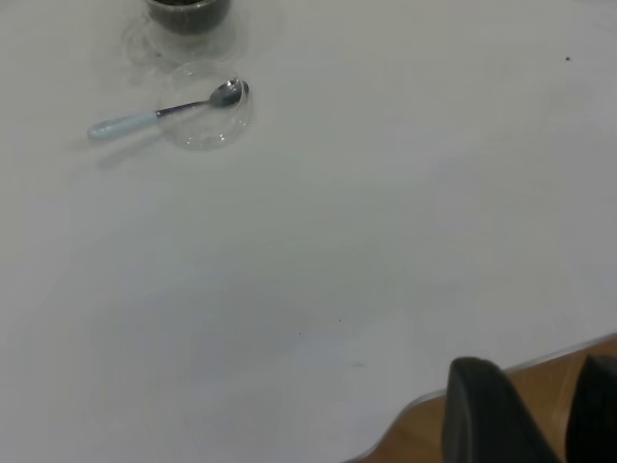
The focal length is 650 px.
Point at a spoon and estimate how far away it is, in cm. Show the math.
Position in the image: (226, 96)
Opposite edges: (90, 138), (248, 87)
Size in the image = sqrt((248 - 90)^2 + (138 - 87)^2) = 166 px
True size: about 14.9 cm
Depth = focal length * true size / size in the image = 650 * 14.9 / 166 = 58.3 cm
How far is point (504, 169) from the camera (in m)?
0.544
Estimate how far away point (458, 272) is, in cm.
50.8
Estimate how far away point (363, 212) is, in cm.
53.6
